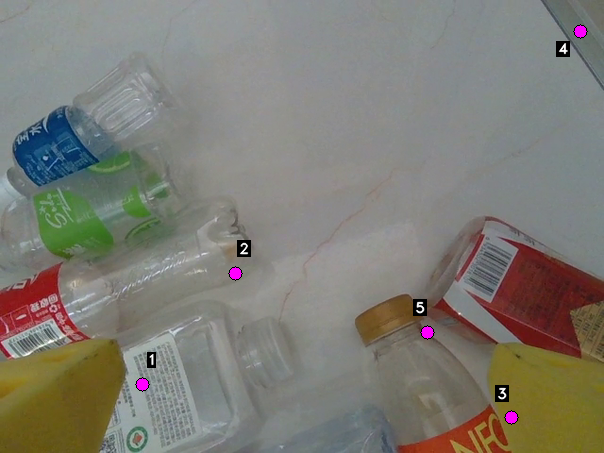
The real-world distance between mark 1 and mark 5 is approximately 0.17 m.
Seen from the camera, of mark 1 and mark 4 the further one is mark 4.
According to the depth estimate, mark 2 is 0.25 m from the camera.
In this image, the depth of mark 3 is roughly 0.09 m.
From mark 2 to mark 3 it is 0.19 m.
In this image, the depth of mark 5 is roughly 0.23 m.
